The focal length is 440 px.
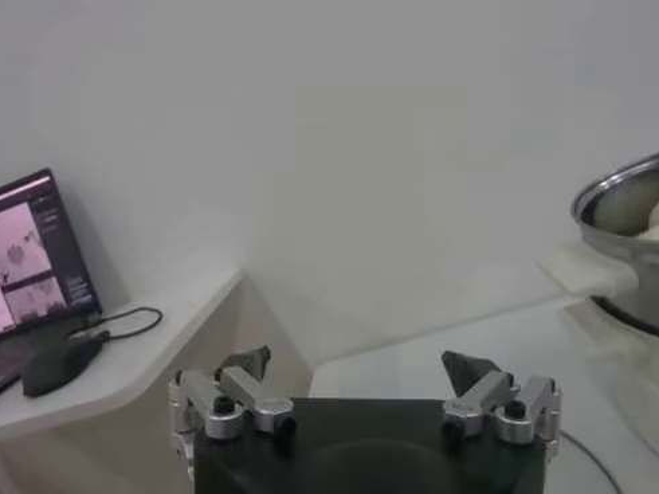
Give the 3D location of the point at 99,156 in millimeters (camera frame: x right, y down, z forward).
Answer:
(-380, -150, 739)

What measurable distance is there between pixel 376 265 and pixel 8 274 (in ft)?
2.054

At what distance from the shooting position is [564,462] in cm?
40.3

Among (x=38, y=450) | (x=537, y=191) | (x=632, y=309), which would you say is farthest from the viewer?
(x=38, y=450)

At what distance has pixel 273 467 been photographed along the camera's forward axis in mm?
133

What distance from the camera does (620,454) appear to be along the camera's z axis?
1.281ft

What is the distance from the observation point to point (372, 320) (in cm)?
73.0

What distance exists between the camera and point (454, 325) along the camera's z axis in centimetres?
71.2

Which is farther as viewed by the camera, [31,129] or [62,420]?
[31,129]

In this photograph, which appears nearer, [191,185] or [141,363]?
[141,363]

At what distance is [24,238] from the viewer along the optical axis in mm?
745

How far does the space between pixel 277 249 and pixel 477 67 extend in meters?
0.405

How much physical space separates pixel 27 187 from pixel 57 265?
13.5 cm

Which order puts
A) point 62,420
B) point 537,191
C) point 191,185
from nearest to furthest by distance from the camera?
point 62,420
point 537,191
point 191,185

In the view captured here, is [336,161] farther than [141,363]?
Yes

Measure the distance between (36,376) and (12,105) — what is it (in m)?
0.498

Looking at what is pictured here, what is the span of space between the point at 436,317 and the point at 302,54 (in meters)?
0.455

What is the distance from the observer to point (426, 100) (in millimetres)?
647

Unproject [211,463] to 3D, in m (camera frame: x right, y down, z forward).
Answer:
(-0.037, 0.068, 0.138)

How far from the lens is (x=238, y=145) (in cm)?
70.2

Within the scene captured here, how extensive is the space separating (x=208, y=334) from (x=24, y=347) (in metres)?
0.272

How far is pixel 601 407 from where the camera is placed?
44.9cm

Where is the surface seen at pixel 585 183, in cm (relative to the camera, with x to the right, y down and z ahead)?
(37.8, -9.4, 64.3)
